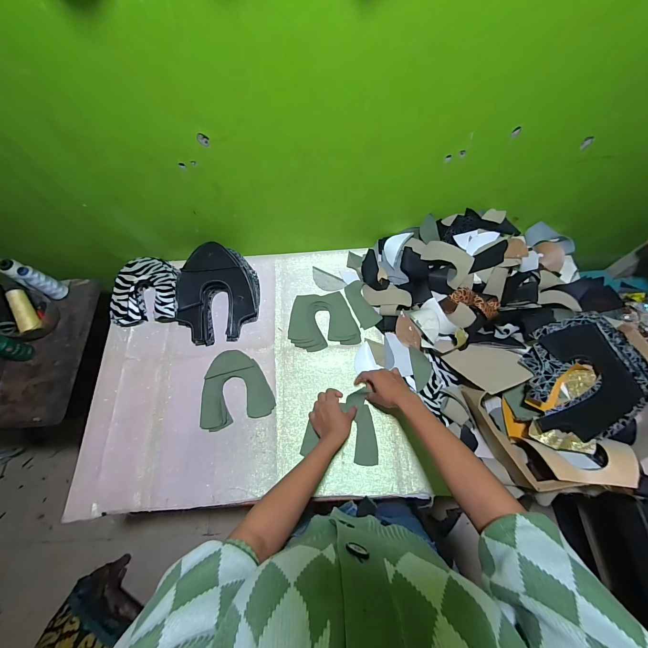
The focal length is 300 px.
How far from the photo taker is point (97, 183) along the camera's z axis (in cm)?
63.7

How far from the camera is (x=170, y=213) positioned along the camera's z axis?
707mm

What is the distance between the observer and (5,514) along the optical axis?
1368 millimetres

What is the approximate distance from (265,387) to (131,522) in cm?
115.4

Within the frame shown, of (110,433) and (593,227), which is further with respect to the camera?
(593,227)

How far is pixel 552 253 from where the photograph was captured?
72.3cm

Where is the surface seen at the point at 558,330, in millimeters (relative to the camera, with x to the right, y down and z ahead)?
(446, 12, 566)

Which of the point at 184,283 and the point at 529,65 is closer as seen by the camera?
the point at 529,65

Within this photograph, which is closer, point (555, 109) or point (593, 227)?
point (555, 109)

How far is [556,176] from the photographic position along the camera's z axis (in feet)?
2.101

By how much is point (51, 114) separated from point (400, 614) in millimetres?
795

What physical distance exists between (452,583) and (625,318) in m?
0.888

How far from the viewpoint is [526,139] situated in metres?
0.554

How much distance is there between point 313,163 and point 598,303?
66.1cm

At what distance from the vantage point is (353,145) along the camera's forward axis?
555 mm

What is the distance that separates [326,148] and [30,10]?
0.420 meters

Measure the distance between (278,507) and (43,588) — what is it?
169.1cm

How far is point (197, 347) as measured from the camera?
29.22 inches

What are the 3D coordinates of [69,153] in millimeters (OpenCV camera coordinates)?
(-481, -322, 563)

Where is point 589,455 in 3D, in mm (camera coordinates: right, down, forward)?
(476, 236, 534)

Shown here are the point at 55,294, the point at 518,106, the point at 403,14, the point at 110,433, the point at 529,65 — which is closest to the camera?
the point at 403,14

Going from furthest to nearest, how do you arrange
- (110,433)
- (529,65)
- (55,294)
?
1. (55,294)
2. (110,433)
3. (529,65)

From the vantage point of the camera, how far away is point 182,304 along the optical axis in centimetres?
74.0
